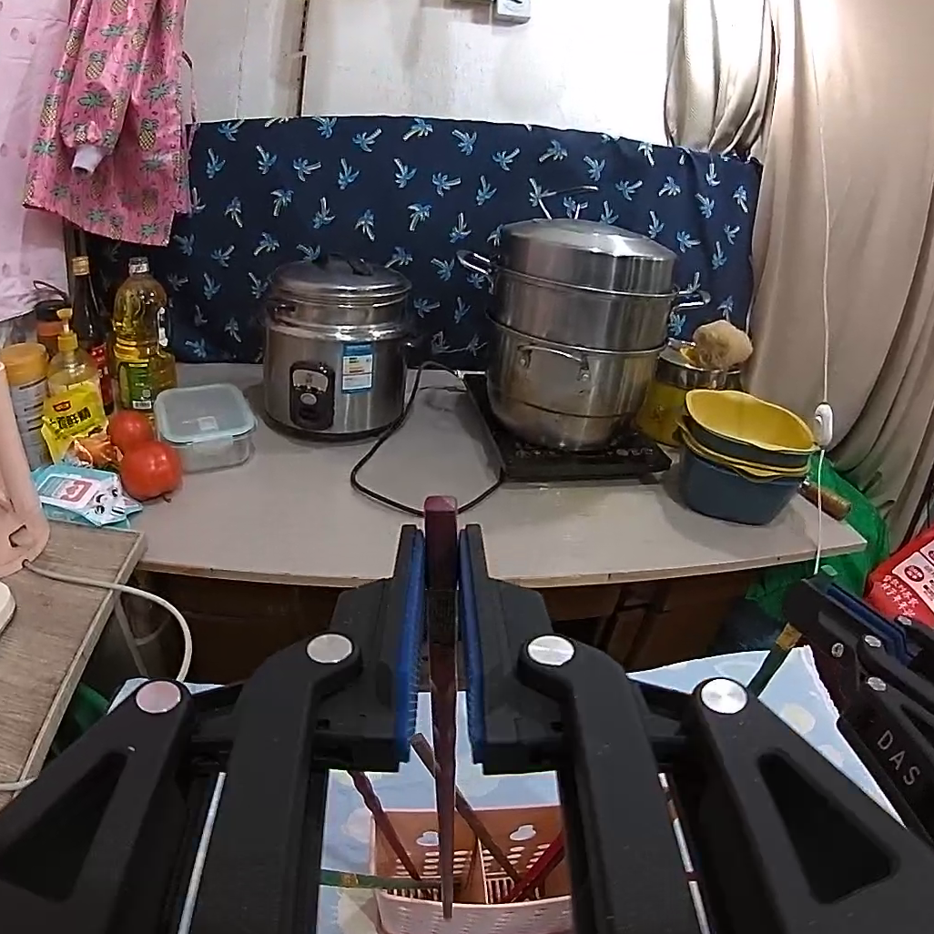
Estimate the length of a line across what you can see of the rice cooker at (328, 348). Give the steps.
Actual size ≈ 22.3 cm
Edges: (265, 346), (405, 352)
Size in the image = √((405 - 265)² + (352 - 346)²) = 140 px
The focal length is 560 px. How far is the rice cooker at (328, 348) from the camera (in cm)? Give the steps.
Distance = focal length · actual size / size in the image = 560 · 22.3 / 140 = 89.2 cm
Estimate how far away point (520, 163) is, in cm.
101.2
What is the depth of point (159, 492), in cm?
68.5
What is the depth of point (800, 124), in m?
0.840
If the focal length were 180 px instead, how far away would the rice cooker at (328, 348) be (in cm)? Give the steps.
Distance = focal length · actual size / size in the image = 180 · 22.3 / 140 = 28.7 cm
